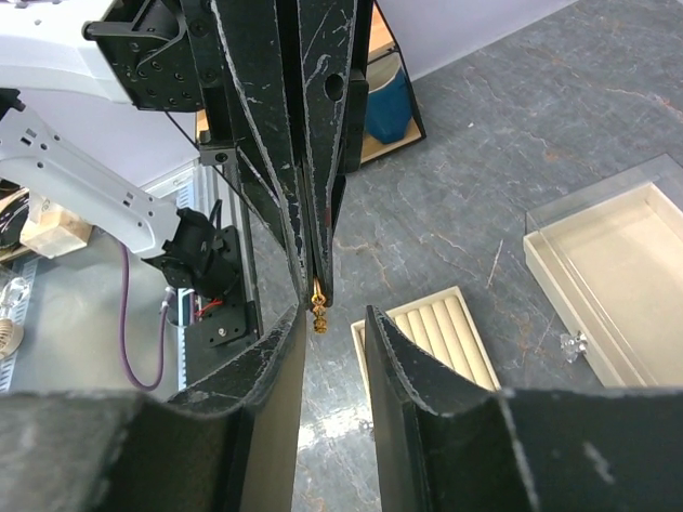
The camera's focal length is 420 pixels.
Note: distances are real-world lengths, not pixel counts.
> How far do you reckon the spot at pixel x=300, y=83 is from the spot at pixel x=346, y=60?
Approximately 1.9 centimeters.
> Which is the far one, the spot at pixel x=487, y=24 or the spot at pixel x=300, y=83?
The farther one is the spot at pixel x=487, y=24.
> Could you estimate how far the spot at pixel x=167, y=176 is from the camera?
Approximately 82.7 centimeters.
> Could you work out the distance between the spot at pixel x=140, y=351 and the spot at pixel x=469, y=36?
The distance is about 72.4 centimeters.
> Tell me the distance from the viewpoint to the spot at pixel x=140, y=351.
The spot at pixel x=140, y=351 sits about 64.0 centimeters away.
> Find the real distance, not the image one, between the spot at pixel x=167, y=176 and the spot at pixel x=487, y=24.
The distance is about 63.7 centimeters.
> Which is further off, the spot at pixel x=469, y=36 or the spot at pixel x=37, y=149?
Probably the spot at pixel x=469, y=36.
